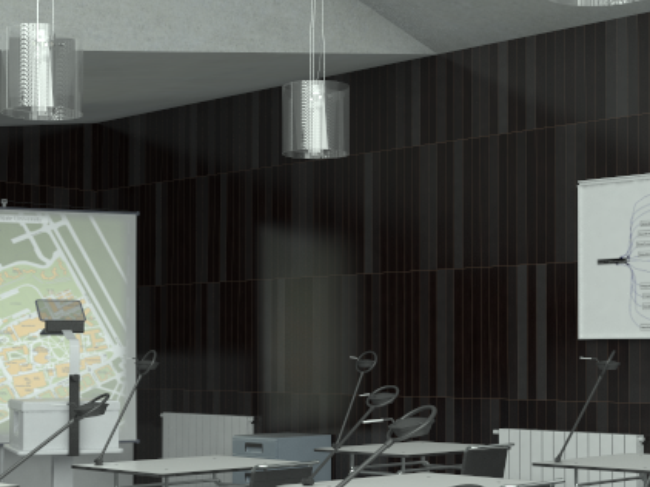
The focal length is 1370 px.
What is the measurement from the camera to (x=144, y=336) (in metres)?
11.7

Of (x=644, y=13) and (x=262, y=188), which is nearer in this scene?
(x=644, y=13)

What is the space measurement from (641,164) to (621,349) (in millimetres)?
1129

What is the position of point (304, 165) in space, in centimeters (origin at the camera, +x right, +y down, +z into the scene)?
(-16, -59, 1040)

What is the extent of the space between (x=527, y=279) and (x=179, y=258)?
3.61 meters

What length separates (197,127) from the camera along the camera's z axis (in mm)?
11350

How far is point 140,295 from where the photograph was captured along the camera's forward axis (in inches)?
462

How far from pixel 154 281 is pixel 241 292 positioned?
44.0 inches

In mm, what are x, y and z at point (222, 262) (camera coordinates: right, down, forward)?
(-820, 158, 10999)

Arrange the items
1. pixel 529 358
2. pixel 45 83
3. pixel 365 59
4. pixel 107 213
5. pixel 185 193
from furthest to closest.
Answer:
pixel 185 193, pixel 107 213, pixel 365 59, pixel 529 358, pixel 45 83

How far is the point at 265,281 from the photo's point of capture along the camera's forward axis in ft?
34.8

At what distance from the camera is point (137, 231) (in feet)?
38.8

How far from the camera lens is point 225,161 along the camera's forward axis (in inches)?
435

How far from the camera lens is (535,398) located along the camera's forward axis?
8.70 metres

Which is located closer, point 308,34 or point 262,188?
point 308,34

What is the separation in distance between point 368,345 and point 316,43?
7.52ft

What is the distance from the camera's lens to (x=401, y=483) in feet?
18.0

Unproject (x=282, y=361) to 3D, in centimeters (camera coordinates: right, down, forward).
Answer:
(-32, 90, 1043)

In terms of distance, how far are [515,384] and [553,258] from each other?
864mm

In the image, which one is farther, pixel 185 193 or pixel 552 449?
pixel 185 193

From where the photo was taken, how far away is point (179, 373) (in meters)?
11.3

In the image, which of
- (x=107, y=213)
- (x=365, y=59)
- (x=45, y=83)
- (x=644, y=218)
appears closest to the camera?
(x=45, y=83)

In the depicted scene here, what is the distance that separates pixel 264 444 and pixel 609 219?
3.00 meters
